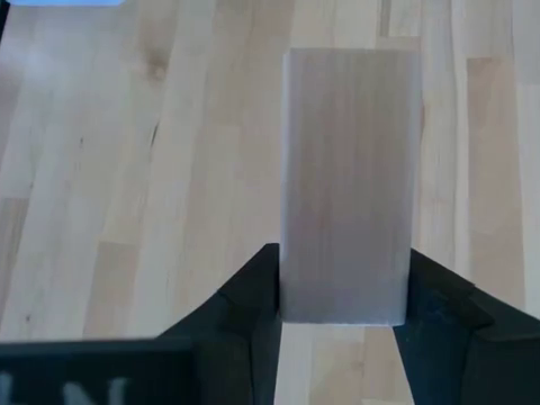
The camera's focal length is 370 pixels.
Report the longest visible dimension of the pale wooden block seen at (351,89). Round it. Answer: Looks like 0.06 m.
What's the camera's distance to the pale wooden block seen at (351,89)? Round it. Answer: The depth is 0.08 m.
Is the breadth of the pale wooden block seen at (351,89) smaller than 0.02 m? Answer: No.
